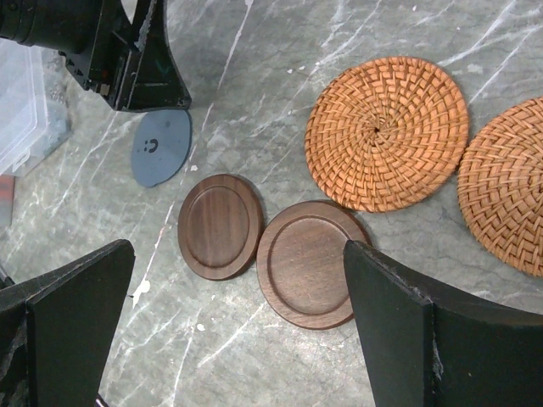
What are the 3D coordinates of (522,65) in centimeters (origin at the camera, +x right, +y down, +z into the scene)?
(14.4, -8.0, 21.8)

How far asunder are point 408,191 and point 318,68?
0.395 ft

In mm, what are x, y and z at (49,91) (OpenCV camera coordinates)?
(-284, -143, 452)

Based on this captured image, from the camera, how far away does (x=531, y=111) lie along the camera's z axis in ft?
0.684

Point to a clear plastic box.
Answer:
(13, 102)

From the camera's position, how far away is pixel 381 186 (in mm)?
245

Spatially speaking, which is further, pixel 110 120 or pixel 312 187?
pixel 110 120

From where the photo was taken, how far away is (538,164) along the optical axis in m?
0.204

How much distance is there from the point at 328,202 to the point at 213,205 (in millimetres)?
104

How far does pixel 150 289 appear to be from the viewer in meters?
0.350

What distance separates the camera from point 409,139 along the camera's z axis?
0.240m

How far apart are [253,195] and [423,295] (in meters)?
0.216

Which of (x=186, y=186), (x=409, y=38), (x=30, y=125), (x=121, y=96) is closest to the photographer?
(x=409, y=38)

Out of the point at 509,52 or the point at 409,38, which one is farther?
the point at 409,38

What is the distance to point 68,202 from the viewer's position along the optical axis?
0.444m

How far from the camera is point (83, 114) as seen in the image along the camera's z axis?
0.452 meters

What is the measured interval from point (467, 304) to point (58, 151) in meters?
0.517

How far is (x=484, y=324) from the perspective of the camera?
6.3 cm
